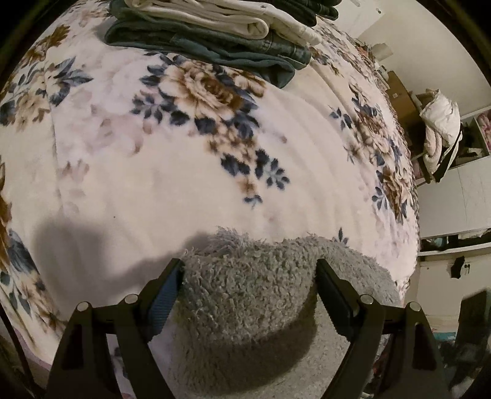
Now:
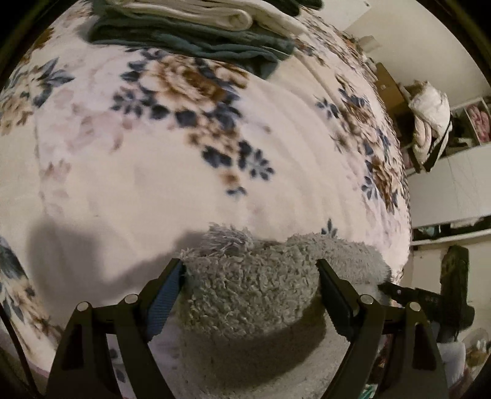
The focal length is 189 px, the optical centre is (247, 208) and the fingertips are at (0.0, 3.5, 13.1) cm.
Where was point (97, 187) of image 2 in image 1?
[115, 189]
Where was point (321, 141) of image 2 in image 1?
[335, 151]
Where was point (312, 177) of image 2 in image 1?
[326, 187]
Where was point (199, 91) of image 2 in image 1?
[218, 98]
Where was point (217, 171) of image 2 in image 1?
[235, 178]
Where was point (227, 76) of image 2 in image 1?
[245, 84]
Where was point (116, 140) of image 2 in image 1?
[136, 143]
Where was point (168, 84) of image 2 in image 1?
[187, 90]
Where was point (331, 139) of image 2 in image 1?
[344, 149]
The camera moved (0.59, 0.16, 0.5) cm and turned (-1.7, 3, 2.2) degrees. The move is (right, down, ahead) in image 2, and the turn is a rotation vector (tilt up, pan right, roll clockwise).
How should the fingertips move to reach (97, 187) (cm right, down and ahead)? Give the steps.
In image 1: (115, 189)
Lens distortion: too large to triangulate
Estimated depth ≈ 11.8 cm
Right of the camera ≈ -12.2 cm
Down from the camera ≈ -1.7 cm
From the fingertips = (right, down, depth) − fingertips = (-12.2, -1.7, 11.8) − (0.0, 3.5, 13.1) = (-12.2, -5.2, -1.3) cm
Between the fingers? no
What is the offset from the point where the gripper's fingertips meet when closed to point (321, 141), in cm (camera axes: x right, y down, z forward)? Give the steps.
In image 1: (335, 151)
Lens distortion: too large to triangulate
Estimated depth ≈ 25.7 cm
Right of the camera ≈ 11.2 cm
Down from the camera ≈ -10.2 cm
From the fingertips = (right, down, depth) − fingertips = (11.2, -10.2, 25.7) − (0.0, 3.5, 13.1) = (11.2, -13.7, 12.6) cm
Between the fingers? no
